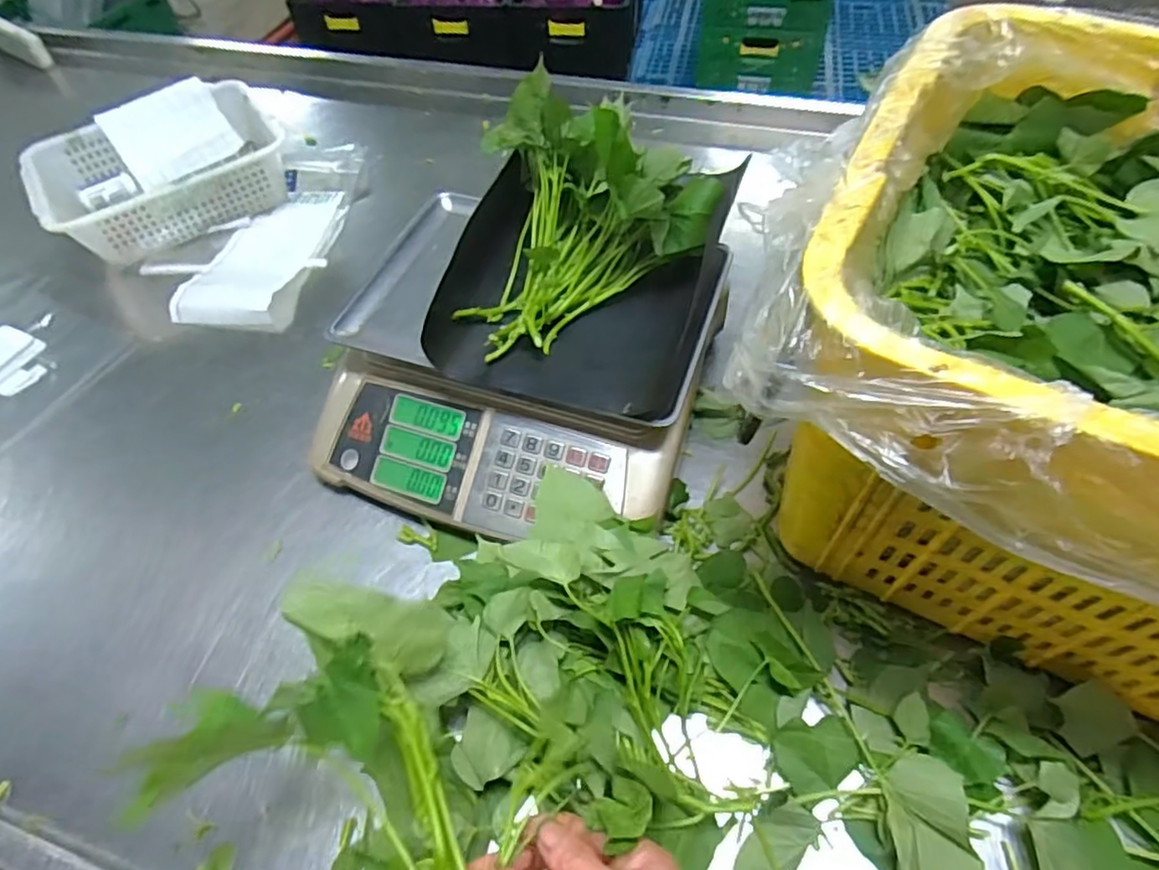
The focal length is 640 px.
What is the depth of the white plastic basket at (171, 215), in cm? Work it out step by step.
Edge pixels: (37, 219), (282, 135)
Physical size ≈ 36.4 cm
Size in pixels = √((282 − 37)² + (219 − 135)²) = 259 px
Distance = focal length × physical size ÷ size in pixels = 640 × 36.4 ÷ 259 = 89.9 cm
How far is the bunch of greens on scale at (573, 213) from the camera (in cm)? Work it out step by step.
Edge pixels: (626, 106), (455, 321)
Physical size ≈ 24.3 cm
Size in pixels = √((626 − 455)² + (321 − 106)²) = 275 px
Distance = focal length × physical size ÷ size in pixels = 640 × 24.3 ÷ 275 = 56.6 cm
